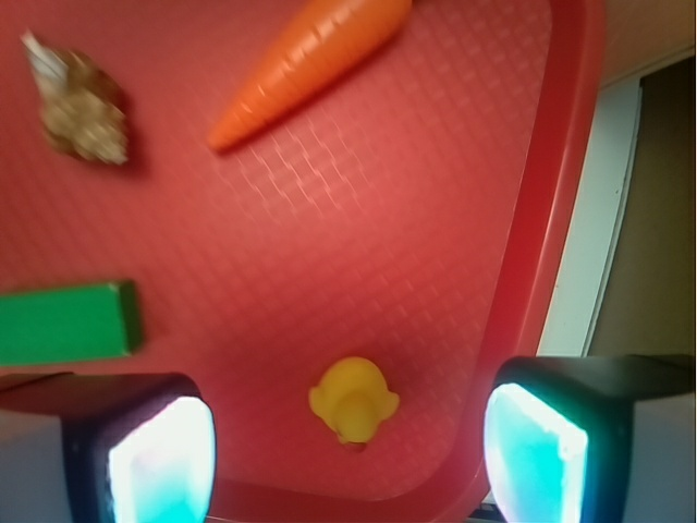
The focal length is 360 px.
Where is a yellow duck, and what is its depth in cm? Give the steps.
Pixel: (354, 400)
Endpoints: (327, 426), (381, 372)
Span in the image = sqrt((381 - 327)^2 + (426 - 372)^2) = 76 px
Actual span ≈ 3.1 cm
Distance from the camera = focal length * actual span / span in the image = 360 * 3.1 / 76 = 14.7 cm
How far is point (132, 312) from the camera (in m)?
0.143
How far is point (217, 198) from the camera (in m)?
0.146
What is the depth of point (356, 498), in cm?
16.7
